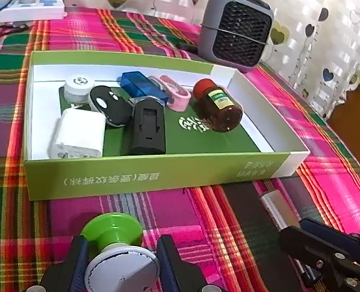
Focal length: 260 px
| the white charger at (79, 136) to the spot at (161, 238) dist | 0.089 metres |
| the white charger at (79, 136) depth value | 0.158 metres |
| distance camera to the white power strip at (1, 17) | 0.327 metres |
